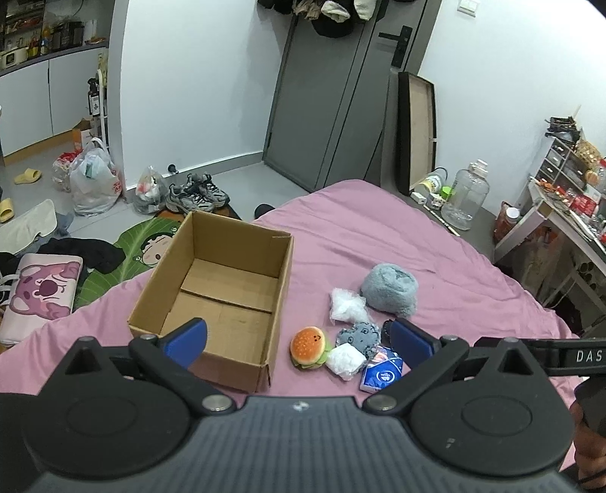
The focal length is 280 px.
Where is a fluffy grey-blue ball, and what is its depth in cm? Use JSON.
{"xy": [390, 290], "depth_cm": 40.5}
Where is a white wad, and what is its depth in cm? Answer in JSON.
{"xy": [345, 360], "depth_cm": 33.6}
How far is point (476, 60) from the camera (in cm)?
74.5
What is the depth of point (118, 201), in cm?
115.8
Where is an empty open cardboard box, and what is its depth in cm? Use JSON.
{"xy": [224, 300], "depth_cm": 38.9}
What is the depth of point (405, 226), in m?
0.64
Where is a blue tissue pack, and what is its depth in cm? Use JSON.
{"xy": [381, 374], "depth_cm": 33.4}
